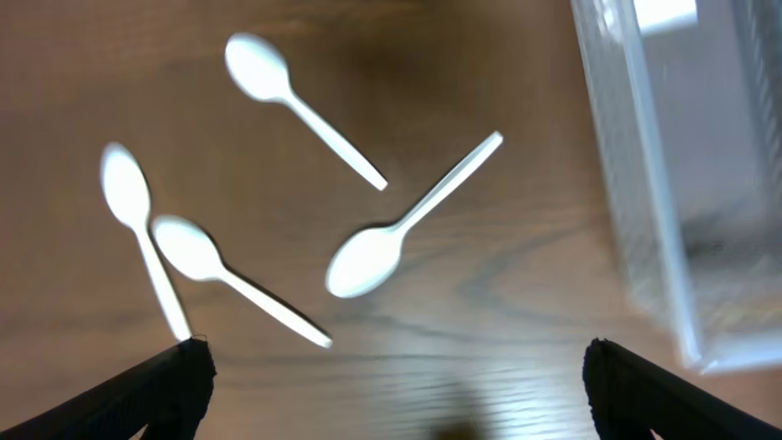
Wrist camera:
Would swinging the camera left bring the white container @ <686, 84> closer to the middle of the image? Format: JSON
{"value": "no"}
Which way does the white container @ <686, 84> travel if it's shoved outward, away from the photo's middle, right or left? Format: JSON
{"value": "right"}
